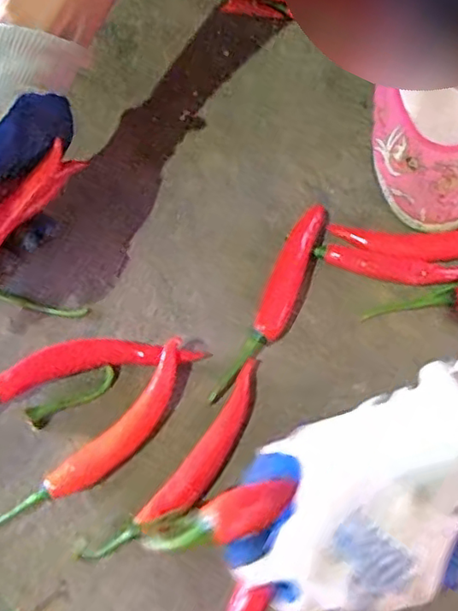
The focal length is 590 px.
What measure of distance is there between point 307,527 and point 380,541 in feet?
0.11

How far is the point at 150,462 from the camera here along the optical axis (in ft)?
1.22

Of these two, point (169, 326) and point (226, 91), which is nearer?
point (169, 326)

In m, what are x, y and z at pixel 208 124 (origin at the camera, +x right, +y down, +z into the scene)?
(-0.016, -0.145, 0.460)

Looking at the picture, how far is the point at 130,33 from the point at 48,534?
1.272 ft

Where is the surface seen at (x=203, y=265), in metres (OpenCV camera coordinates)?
(-0.017, -0.029, 0.420)

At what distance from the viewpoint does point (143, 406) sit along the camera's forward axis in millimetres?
371

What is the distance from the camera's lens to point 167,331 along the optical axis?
1.325 ft

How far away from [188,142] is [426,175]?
183 millimetres

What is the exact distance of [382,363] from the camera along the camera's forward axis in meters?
0.40

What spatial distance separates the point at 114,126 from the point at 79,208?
0.258ft

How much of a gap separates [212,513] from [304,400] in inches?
4.53

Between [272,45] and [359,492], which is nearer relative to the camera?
[359,492]

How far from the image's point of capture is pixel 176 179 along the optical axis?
443 mm

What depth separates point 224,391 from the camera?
381mm

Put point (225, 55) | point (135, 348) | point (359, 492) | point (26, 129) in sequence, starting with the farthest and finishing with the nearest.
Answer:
point (225, 55) > point (135, 348) > point (26, 129) > point (359, 492)

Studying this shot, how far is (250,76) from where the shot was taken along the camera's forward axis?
47.5 centimetres

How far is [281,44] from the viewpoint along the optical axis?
483mm

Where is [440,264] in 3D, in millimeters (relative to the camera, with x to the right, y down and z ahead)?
(148, -29, 406)

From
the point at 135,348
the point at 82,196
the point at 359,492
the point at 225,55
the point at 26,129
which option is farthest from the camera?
the point at 225,55

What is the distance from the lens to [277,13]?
1.606ft

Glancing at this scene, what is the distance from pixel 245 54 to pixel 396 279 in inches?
9.20

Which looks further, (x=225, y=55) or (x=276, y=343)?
(x=225, y=55)
